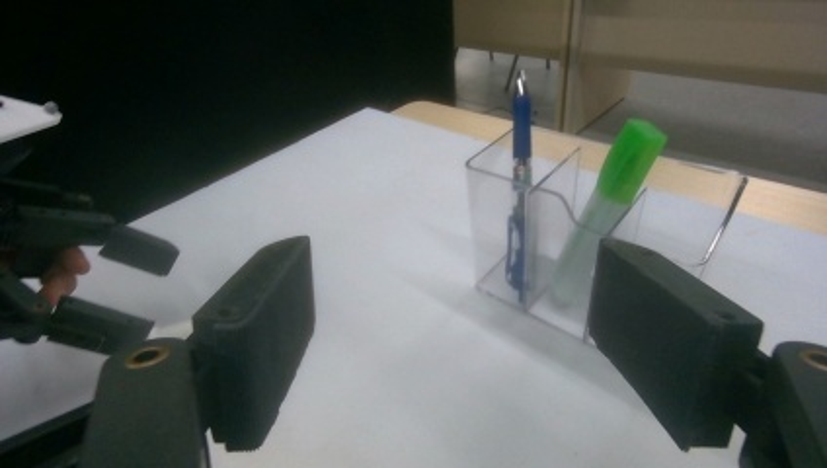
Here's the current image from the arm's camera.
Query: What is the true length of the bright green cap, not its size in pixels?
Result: 4.3 centimeters
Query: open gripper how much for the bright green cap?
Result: 2.0 centimeters
